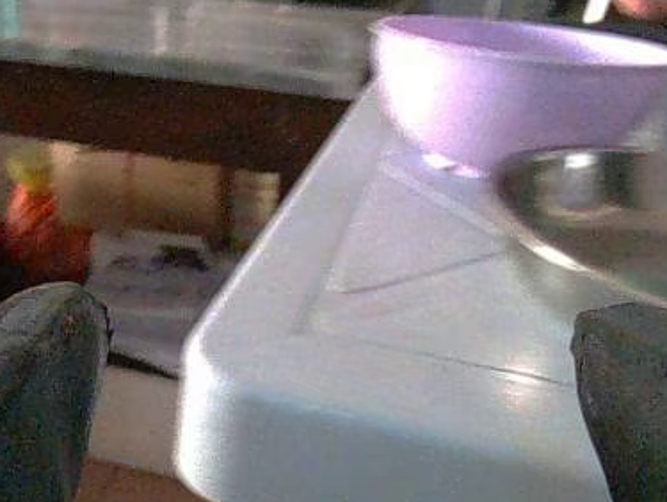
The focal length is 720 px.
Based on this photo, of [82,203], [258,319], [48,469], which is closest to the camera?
[48,469]

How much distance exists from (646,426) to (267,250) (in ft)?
0.606

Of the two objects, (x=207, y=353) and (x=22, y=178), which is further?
(x=22, y=178)

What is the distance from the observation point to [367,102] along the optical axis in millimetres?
486

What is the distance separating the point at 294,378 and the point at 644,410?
0.112m

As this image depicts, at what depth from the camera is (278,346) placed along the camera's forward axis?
0.659ft

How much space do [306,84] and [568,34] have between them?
0.211 meters

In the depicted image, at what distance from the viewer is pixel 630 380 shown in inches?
3.53

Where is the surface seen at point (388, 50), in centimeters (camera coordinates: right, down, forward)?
(2.5, -9.3, 34.2)

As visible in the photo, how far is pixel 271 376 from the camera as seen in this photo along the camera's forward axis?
18.7cm

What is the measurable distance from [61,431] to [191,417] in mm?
111

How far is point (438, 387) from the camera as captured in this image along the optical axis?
191 millimetres

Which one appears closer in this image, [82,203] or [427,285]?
[427,285]

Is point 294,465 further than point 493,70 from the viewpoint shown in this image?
No

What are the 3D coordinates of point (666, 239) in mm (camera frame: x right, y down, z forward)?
(126, -4, 287)

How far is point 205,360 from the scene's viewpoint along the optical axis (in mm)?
190

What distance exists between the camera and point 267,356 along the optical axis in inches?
7.66

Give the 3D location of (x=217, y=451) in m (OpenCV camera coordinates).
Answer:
(-0.030, 0.051, 0.181)

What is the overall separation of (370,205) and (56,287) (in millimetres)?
229

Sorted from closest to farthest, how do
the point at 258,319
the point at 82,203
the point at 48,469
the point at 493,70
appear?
the point at 48,469, the point at 258,319, the point at 493,70, the point at 82,203

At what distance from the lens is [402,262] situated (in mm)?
261

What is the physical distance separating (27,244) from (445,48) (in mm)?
1144

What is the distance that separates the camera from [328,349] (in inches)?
7.96
